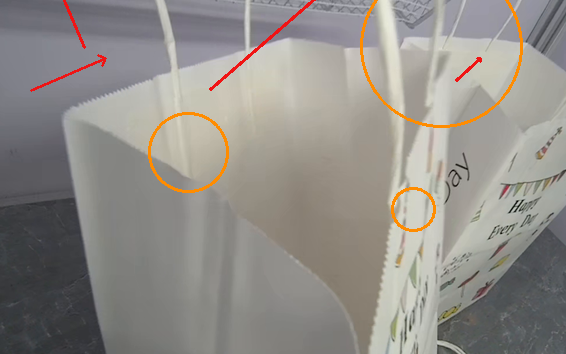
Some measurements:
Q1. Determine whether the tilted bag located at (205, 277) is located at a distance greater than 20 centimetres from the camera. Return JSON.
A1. {"answer": false}

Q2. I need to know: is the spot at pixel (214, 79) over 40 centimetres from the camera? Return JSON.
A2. {"answer": false}

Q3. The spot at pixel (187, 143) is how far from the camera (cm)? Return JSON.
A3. {"answer_cm": 19}

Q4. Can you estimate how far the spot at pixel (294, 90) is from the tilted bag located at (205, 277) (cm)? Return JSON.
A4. {"answer_cm": 16}

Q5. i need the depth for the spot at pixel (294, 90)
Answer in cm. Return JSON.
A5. {"answer_cm": 24}

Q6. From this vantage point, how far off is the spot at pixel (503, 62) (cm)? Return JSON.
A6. {"answer_cm": 41}

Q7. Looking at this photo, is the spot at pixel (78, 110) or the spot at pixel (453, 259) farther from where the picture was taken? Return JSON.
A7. {"answer": "spot at pixel (453, 259)"}

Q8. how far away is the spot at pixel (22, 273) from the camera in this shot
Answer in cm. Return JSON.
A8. {"answer_cm": 41}

